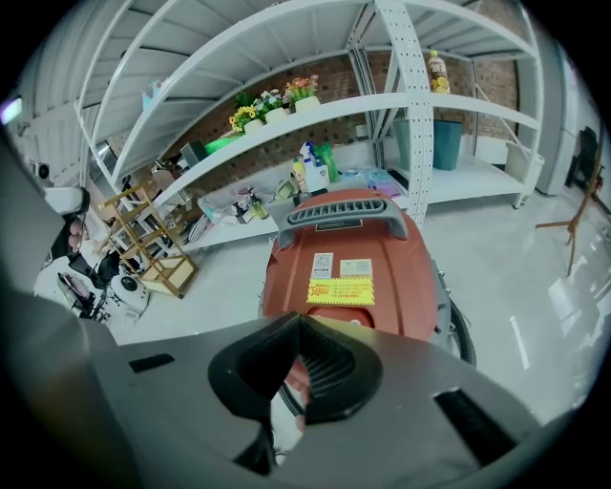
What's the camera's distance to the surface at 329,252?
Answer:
About 16.3 cm.
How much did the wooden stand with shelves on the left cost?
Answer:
I can't tell its price from the photo.
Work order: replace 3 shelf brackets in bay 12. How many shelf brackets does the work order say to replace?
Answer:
3 shelf brackets
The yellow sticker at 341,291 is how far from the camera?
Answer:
About 13.0 cm.
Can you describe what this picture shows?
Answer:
A wide-angle view past a gripper shows a red machine with a grey handle in front of white metal shelves in a room with a glossy pale floor.
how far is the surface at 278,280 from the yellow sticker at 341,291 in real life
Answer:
About 7.4 cm.
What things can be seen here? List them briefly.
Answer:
Gripper, red machine, white shelves, potted flowers, bottles, bucket, wooden stand
